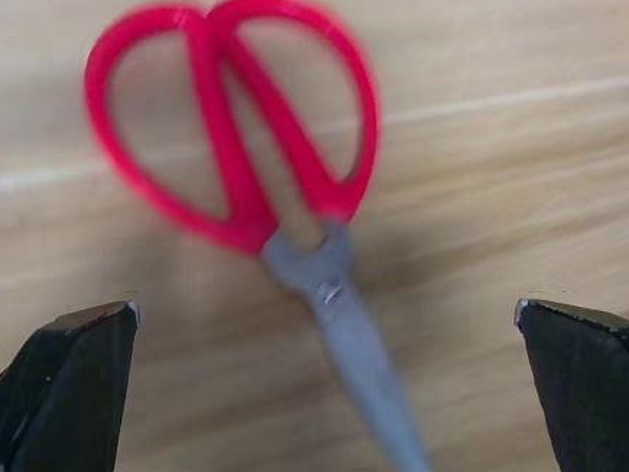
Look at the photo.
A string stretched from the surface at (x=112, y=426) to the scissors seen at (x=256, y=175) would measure 10 cm.
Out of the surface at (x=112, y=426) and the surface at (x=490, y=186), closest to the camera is the surface at (x=112, y=426).
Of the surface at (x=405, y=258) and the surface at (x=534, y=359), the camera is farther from the surface at (x=405, y=258).
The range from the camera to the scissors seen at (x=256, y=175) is 17 cm.
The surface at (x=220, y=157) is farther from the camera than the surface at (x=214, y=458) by 3 cm.
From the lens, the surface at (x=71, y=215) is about 16 cm away.
